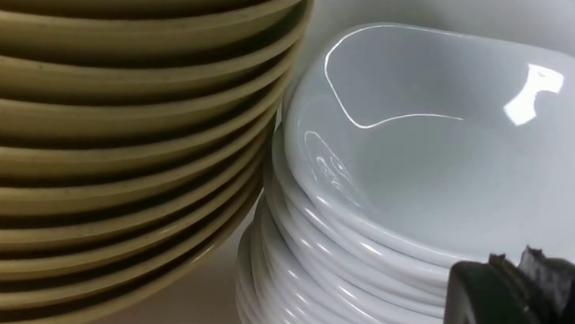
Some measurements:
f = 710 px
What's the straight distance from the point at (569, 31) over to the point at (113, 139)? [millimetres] 224
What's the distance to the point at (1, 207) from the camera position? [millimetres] 209
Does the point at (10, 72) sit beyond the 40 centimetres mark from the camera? nope
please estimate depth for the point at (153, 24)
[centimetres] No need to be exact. 19
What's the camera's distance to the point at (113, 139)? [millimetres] 210
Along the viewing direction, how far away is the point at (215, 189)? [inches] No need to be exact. 11
